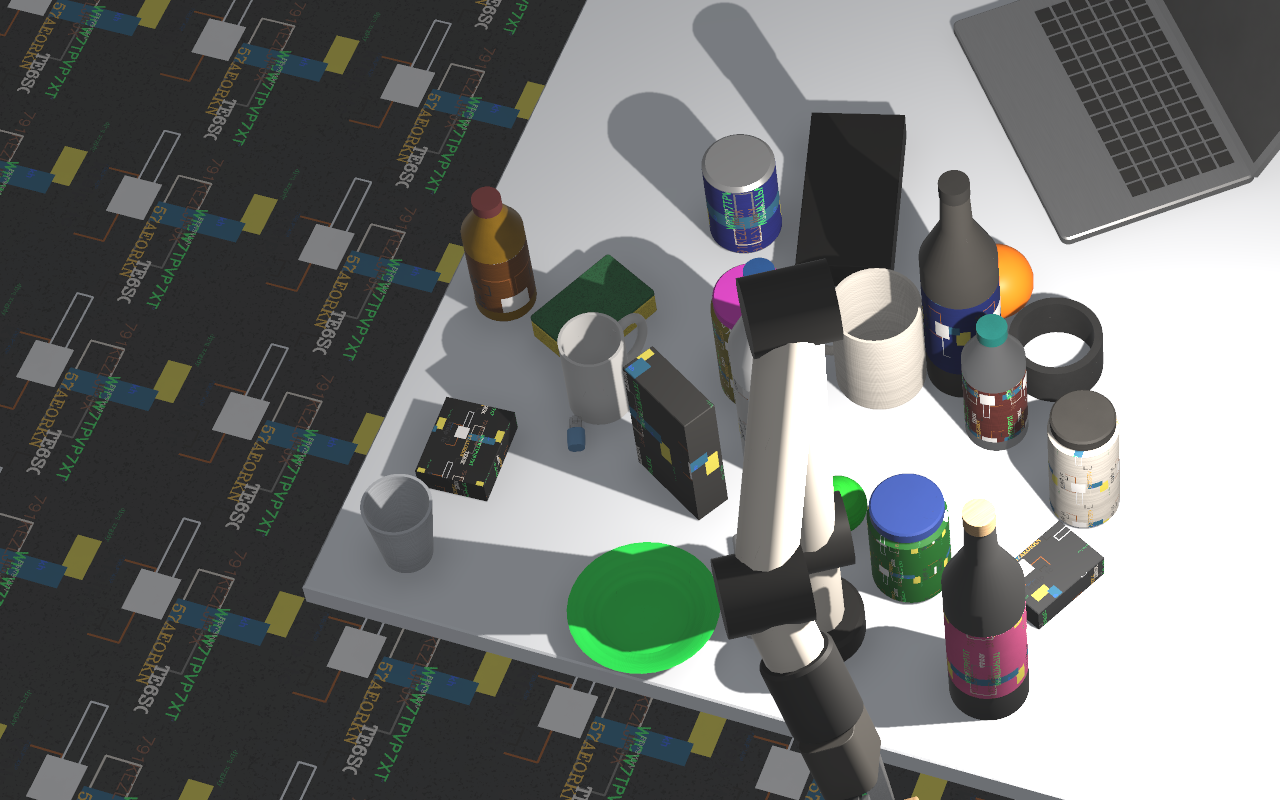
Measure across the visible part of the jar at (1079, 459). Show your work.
True size ≈ 6.7 cm
Opposite edges: (1048, 459), (1119, 459)
Size in the image = 1119 - 1048 = 71 px
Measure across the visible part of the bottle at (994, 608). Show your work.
True size ≈ 7.4 cm
Opposite edges: (943, 611), (1025, 607)
Size in the image = √((1025 - 943)² + (611 - 607)²) = 82 px
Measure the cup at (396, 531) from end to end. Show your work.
True size ≈ 9.5 cm
Opposite edges: (395, 474), (397, 571)
Size in the image = √((397 - 395)² + (571 - 474)²) = 97 px
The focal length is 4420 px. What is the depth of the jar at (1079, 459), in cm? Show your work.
Depth = focal length · true size / size in the image = 4420 · 6.7 / 71 = 417.1 cm
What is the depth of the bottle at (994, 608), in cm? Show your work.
Depth = focal length · true size / size in the image = 4420 · 7.4 / 82 = 398.9 cm
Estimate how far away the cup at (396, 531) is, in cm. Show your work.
Depth = focal length · true size / size in the image = 4420 · 9.5 / 97 = 432.9 cm
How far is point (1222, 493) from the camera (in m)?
4.272
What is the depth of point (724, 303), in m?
4.277
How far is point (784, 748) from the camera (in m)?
5.096
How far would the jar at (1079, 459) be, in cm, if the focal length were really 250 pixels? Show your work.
Depth = focal length · true size / size in the image = 250 · 6.7 / 71 = 23.6 cm
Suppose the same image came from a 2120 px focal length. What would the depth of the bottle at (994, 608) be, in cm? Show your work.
Depth = focal length · true size / size in the image = 2120 · 7.4 / 82 = 191.3 cm
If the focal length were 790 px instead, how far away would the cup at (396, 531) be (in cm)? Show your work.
Depth = focal length · true size / size in the image = 790 · 9.5 / 97 = 77.4 cm
